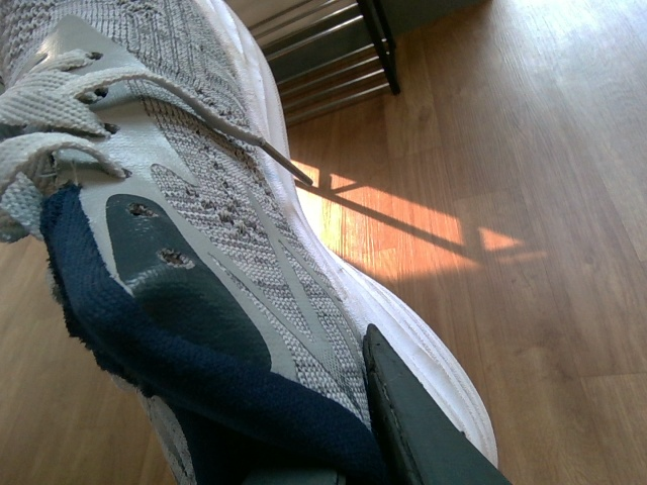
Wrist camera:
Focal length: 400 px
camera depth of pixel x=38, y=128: 8.1 cm
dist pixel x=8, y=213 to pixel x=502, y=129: 73.0 cm
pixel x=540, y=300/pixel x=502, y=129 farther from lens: Pixel x=502, y=129
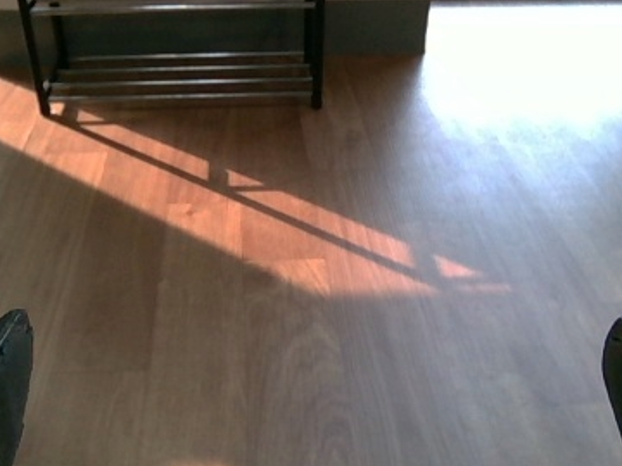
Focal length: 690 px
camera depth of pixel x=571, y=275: 90.8 cm
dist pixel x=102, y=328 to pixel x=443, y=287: 41.7 cm
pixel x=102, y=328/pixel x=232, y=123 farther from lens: Pixel x=232, y=123
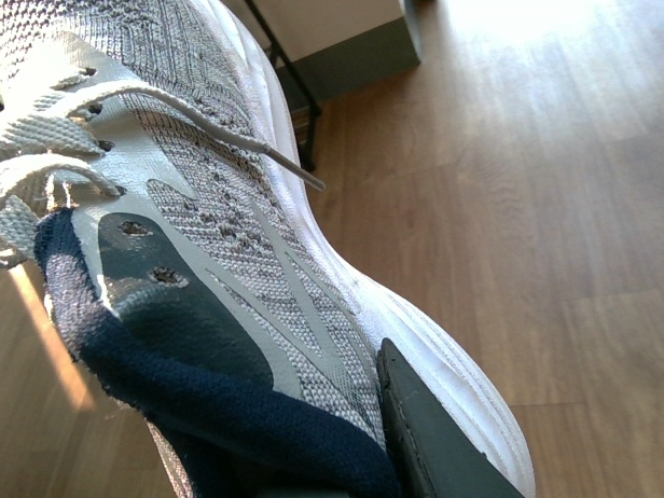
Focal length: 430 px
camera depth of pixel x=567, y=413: 48.6 cm
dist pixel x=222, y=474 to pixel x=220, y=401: 1.8 cm
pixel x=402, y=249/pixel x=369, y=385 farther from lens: Pixel x=402, y=249
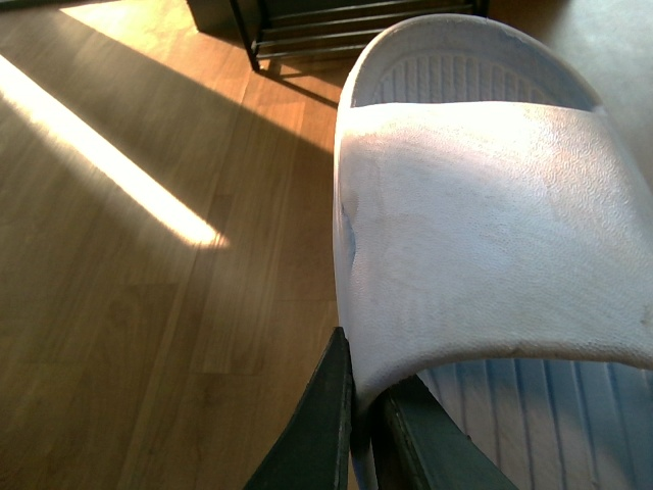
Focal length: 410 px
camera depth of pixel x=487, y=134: 10.4 cm
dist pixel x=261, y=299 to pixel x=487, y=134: 50.4 cm
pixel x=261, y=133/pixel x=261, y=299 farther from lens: Pixel x=261, y=133
